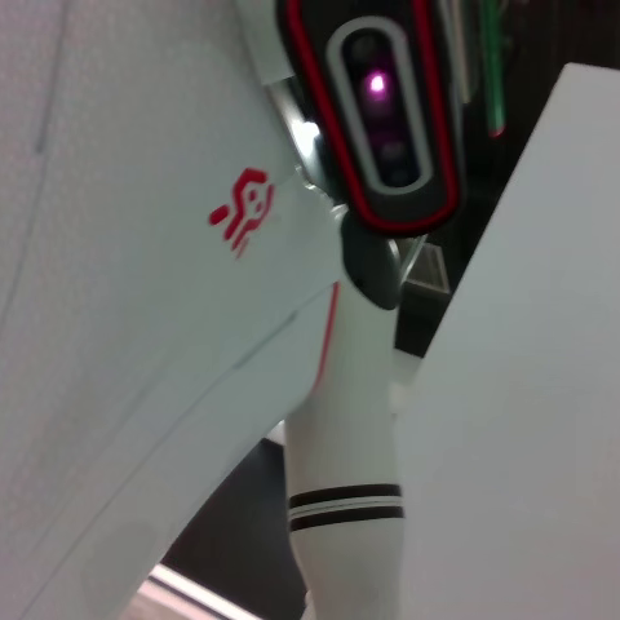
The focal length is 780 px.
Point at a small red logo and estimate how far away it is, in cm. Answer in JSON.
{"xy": [253, 194], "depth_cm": 26.7}
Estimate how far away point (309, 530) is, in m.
0.423
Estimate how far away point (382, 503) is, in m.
0.429
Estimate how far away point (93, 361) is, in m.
0.239
